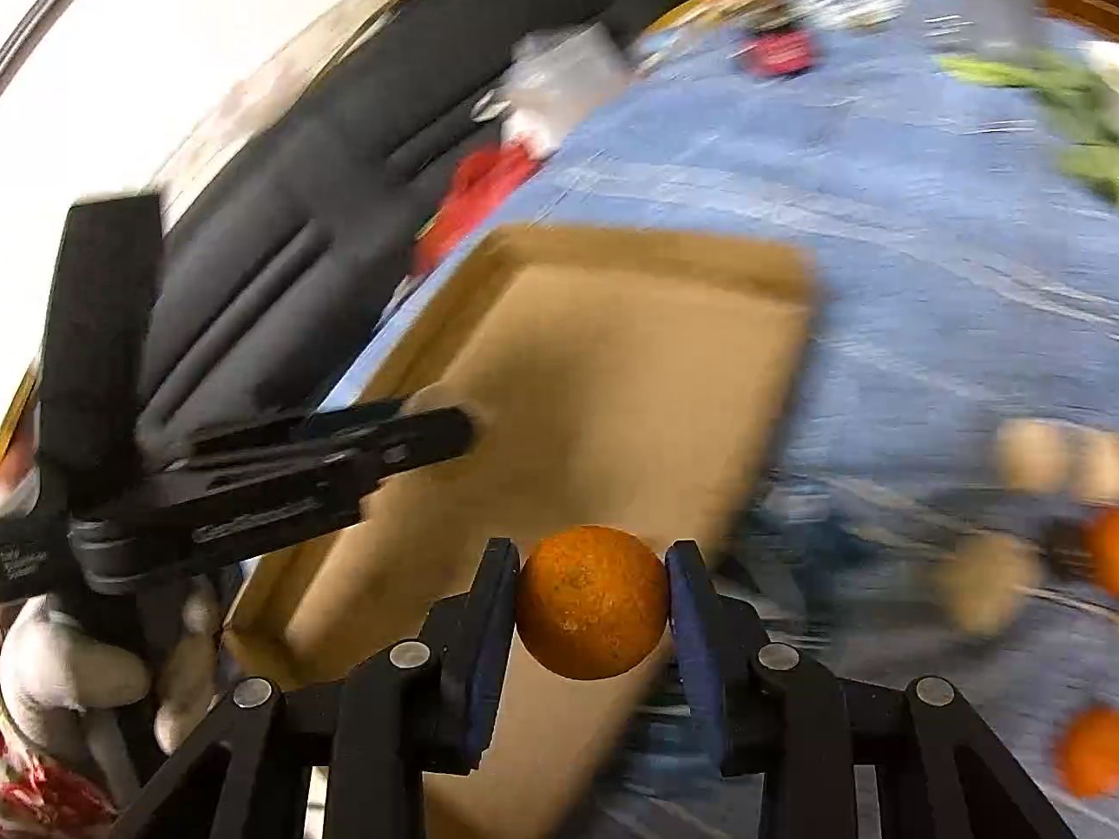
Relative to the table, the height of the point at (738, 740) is 5 inches.
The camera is 8 inches above the table.
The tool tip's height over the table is 3 inches.
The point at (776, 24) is 2 inches above the table.
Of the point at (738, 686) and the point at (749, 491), the point at (749, 491) is lower.
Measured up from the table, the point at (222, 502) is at 6 inches.
